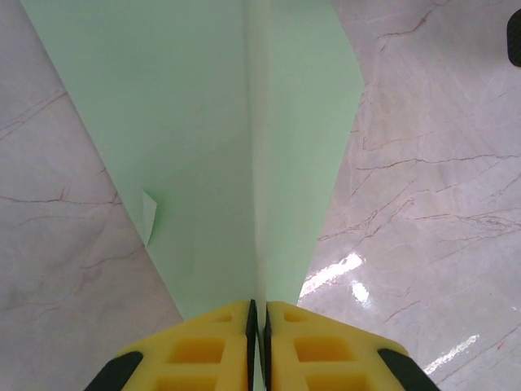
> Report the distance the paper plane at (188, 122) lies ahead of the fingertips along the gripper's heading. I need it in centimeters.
3.8 cm
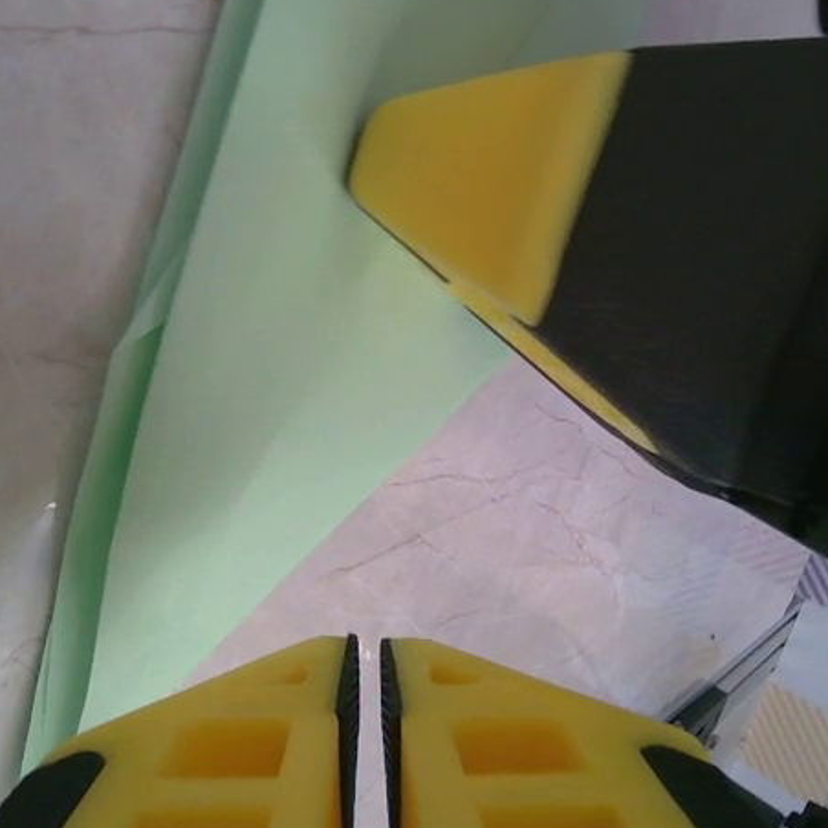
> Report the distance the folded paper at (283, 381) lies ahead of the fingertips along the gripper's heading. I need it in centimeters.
4.1 cm
